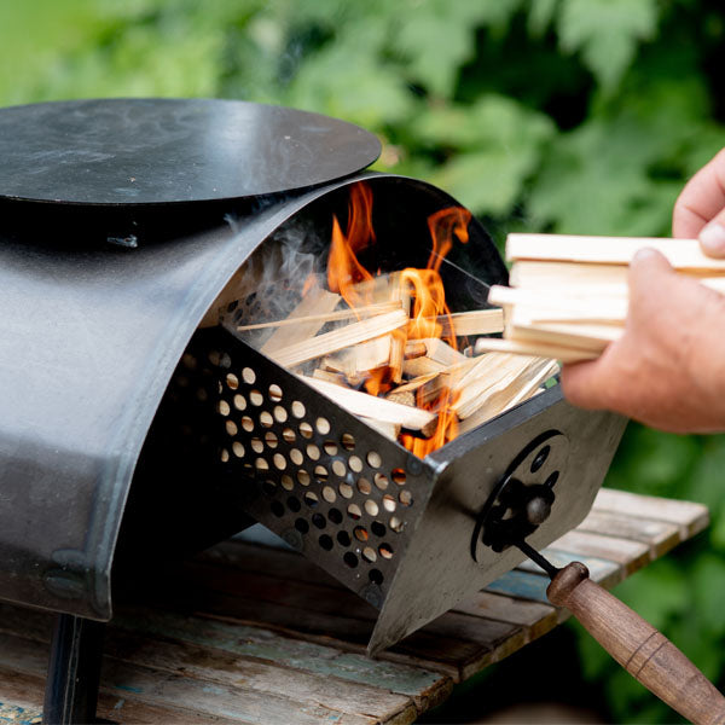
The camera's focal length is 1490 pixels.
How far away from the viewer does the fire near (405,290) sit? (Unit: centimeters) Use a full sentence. From the viewpoint of this photo, the fire near (405,290) is 115.6 cm away.
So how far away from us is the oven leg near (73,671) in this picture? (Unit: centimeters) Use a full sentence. The camera depth at the oven leg near (73,671) is 105.6 cm.
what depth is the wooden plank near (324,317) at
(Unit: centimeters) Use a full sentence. The estimated depth of the wooden plank near (324,317) from the camera is 112.6 cm.
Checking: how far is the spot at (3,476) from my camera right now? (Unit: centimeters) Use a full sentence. In this image, the depth of the spot at (3,476) is roughly 98.2 cm.
